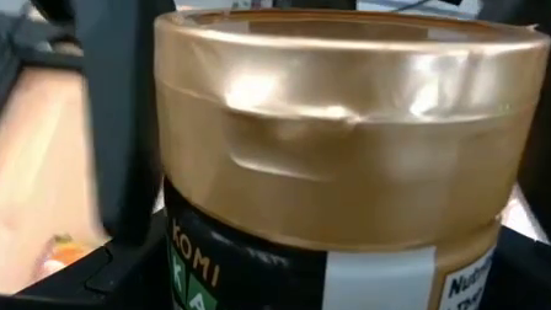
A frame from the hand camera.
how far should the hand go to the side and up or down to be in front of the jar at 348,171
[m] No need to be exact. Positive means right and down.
+0.00, -0.04
